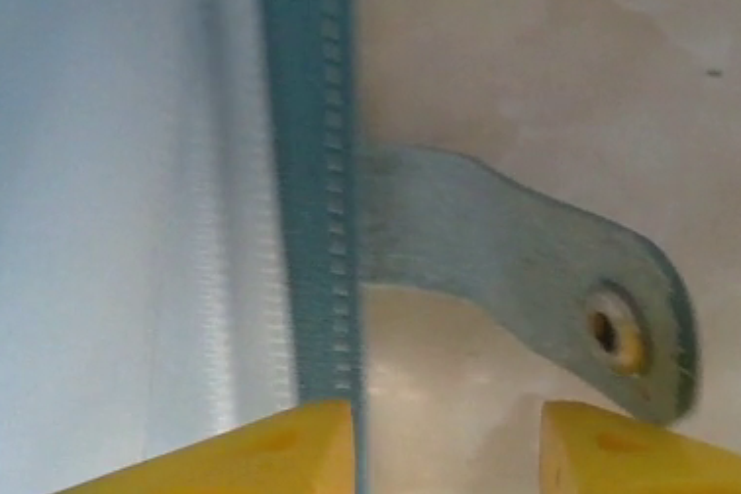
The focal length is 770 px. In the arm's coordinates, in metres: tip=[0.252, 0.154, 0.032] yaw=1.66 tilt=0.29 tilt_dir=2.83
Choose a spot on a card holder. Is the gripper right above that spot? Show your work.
Card holder: pixel (53, 142)
Spot straight below the gripper: (429, 350)
Offset right in the image: about -0.049 m
Offset up in the image: about 0.035 m
Image right, in the arm's axes = (cos(yaw), sin(yaw)) = (cos(1.66), sin(1.66)) = (-0.089, 0.996)
Image up, in the arm's axes = (-sin(yaw), cos(yaw)) = (-0.996, -0.089)
Move = offset right * image right + offset up * image up = -0.049 * (-0.089, 0.996) + 0.035 * (-0.996, -0.089) = (-0.030, -0.052) m
Target = tip + move = (0.252, 0.154) + (-0.030, -0.052) = (0.222, 0.102) m
Length of the move = sqrt((-0.030)^2 + (-0.052)^2) = 0.060 m
Lined up (within 0.02 m)? 0.060 >= 0.02, so no
